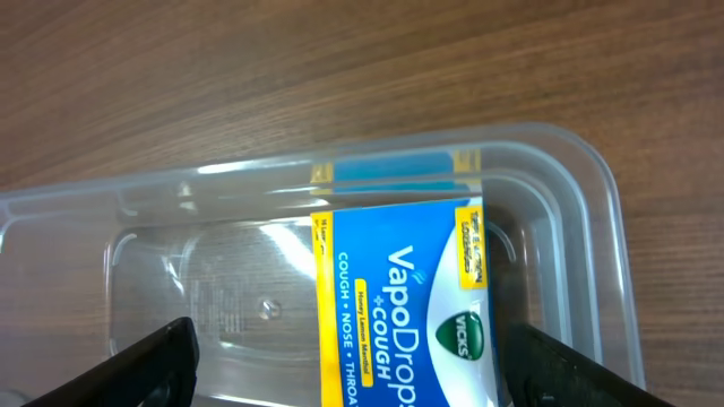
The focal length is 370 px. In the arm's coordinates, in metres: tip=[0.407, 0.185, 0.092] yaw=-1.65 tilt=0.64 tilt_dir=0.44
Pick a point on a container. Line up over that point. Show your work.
Container: pixel (137, 250)
Where the gripper would land: (412, 301)
Error right in the image ≈ -0.213 m
Error up in the image ≈ 0.018 m
Image right, in the arm's axes = (cos(yaw), sin(yaw)) = (cos(-1.65), sin(-1.65)) = (-0.079, -0.997)
Image up, in the arm's axes = (-sin(yaw), cos(yaw)) = (0.997, -0.079)
Move = error right × image right + error up × image up = -0.213 × (-0.079, -0.997) + 0.018 × (0.997, -0.079) = (0.035, 0.211) m
Target = tip + move = (0.407, 0.185) + (0.035, 0.211) = (0.442, 0.396) m
Length of the move = √(0.035² + 0.211²) = 0.214 m
Lined up already (within 0.02 m)? 0.214 ≥ 0.02, so no
